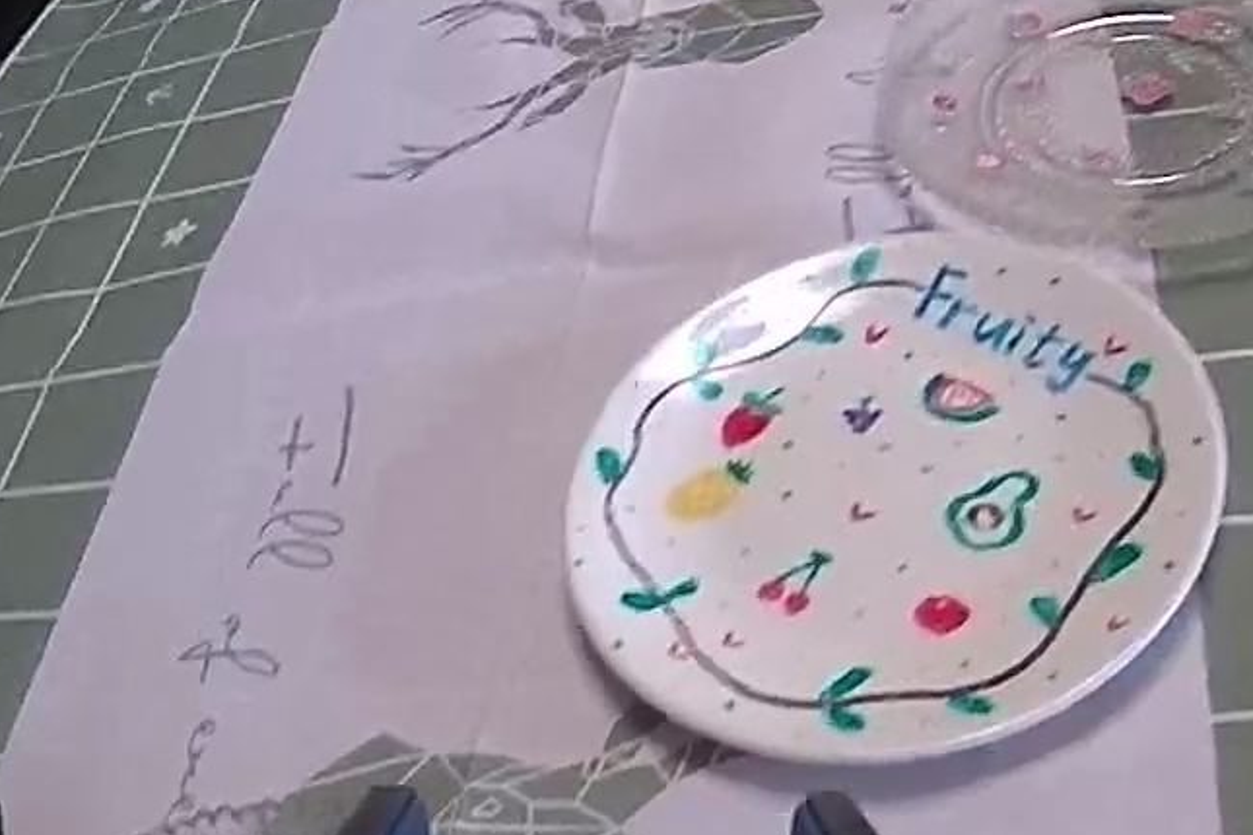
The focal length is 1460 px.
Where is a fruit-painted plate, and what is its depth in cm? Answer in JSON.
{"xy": [888, 505], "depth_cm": 32.4}
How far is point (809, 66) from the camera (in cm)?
45.1
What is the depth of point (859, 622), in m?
0.307
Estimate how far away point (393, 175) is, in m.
0.486
